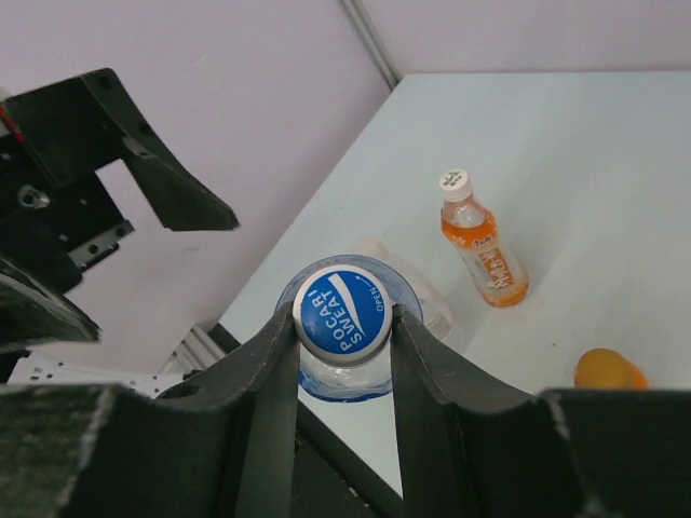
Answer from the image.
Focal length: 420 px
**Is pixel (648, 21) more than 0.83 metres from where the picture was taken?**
No

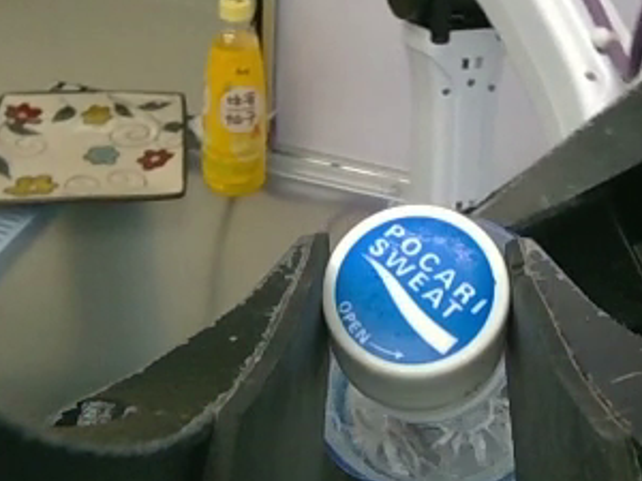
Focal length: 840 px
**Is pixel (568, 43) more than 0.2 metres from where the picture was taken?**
Yes

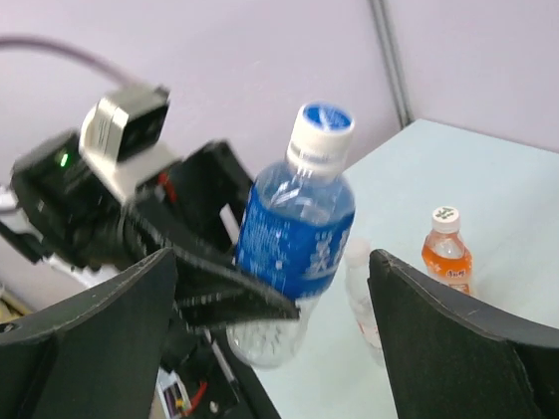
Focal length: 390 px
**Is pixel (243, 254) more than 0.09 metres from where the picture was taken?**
Yes

